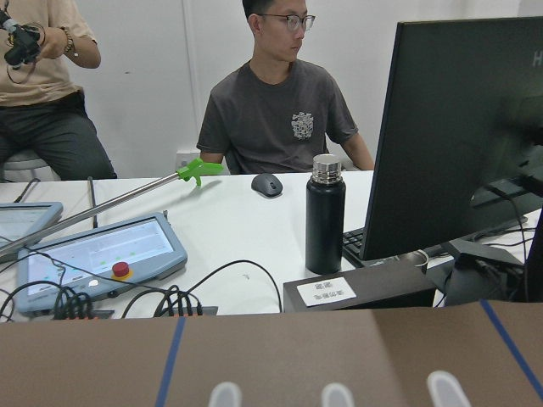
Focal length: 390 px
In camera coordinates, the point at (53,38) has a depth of 118.8 cm.
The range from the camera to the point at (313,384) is 42.1 cm.
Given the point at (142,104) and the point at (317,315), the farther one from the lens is the point at (142,104).
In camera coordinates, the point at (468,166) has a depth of 53.9 cm.
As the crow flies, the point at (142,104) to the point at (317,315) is 204.3 cm.
